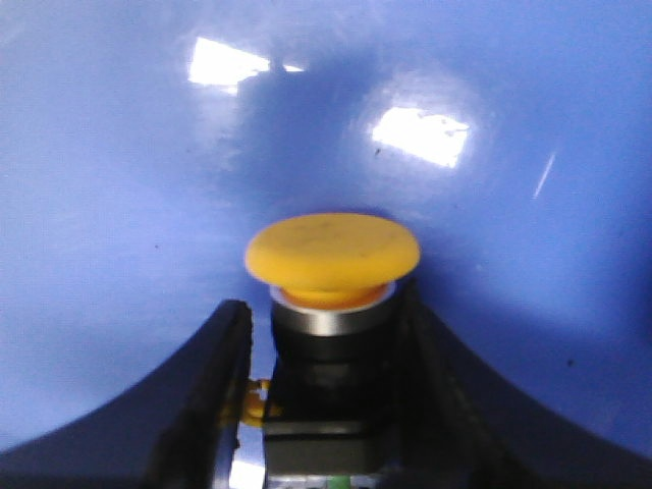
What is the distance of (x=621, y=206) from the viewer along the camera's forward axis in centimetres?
12.8

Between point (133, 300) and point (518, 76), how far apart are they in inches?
4.50

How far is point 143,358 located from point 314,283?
0.211ft

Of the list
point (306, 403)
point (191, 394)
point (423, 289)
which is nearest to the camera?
point (191, 394)

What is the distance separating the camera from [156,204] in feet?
0.43

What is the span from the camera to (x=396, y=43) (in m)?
0.12

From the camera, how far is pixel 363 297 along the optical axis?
0.363 feet

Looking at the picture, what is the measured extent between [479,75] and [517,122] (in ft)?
0.05

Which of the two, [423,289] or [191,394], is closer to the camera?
[191,394]

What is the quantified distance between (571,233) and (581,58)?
43 millimetres

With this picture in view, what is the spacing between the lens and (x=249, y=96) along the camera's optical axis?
0.12 m

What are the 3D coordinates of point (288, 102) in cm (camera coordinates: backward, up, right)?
(-12.4, 3.0, -0.9)

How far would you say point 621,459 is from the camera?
64mm

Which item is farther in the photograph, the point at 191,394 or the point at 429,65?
the point at 429,65

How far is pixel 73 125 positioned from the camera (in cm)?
12.6

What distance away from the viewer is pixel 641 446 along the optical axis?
5.60 inches

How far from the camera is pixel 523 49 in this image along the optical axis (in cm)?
12.1

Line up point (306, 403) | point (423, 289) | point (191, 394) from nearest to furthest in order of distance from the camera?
point (191, 394), point (306, 403), point (423, 289)

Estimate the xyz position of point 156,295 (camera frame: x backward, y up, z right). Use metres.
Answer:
(-0.136, -0.020, -0.046)

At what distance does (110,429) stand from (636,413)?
13.8cm

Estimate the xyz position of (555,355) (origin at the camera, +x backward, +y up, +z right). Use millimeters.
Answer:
(-136, -36, 62)
